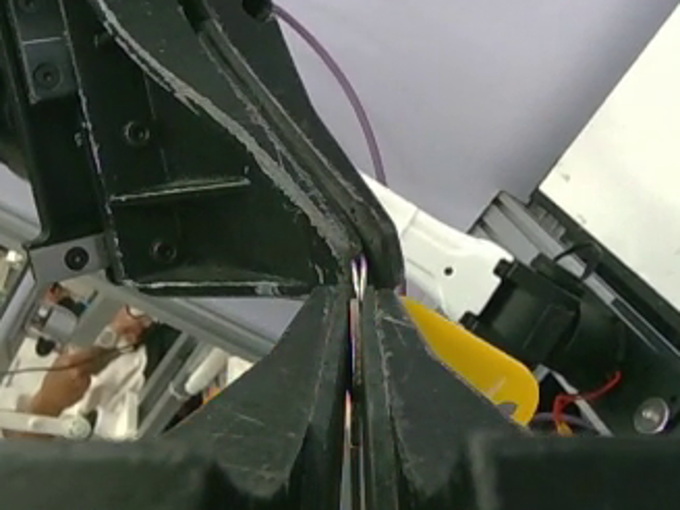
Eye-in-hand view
Prompt: How far into the scene is pixel 156,285, counting from the camera?
Response: Estimated at 0.20 m.

Prompt: Looking at this photo, what's the depth of pixel 579,314?
Response: 0.64 m from the camera.

Prompt: Depth estimate for pixel 492,158, please.
Response: Estimated at 0.91 m.

Prompt: Compare pixel 88,200 with pixel 625,266: which one is closer to the camera?
Response: That's pixel 88,200.

Prompt: How far away does pixel 23,224 sit from the point where this was shot?
Response: 0.79 m, roughly.

Prompt: Can you tell how far pixel 415,115 is from the camera?
Response: I'd say 0.87 m.

